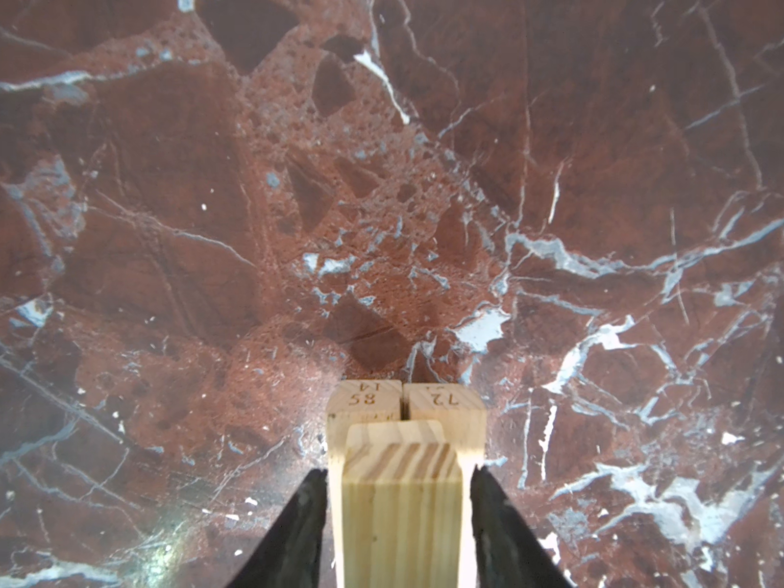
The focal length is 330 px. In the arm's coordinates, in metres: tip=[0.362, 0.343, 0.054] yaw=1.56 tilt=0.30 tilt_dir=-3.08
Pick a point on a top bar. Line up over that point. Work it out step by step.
Top bar: pixel (403, 513)
Going straight down, the gripper lands at: (391, 485)
Offset right in the image ≈ 0.003 m
Offset up in the image ≈ 0.006 m, after correcting for the viewing angle (in raw pixels, the point is below the landing spot)
Image right, in the arm's axes = (cos(yaw), sin(yaw)) = (cos(1.56), sin(1.56)) = (0.011, 1.000)
Image up, in the arm's axes = (-sin(yaw), cos(yaw)) = (-1.000, 0.011)
Move = offset right * image right + offset up * image up = 0.003 * (0.011, 1.000) + 0.006 * (-1.000, 0.011) = (-0.006, 0.003) m
Target = tip + move = (0.362, 0.343) + (-0.006, 0.003) = (0.356, 0.346) m
Distance to move = sqrt((-0.006)^2 + 0.003^2) = 0.007 m
Lined up already (within 0.02 m)? 0.007 < 0.02, so yes
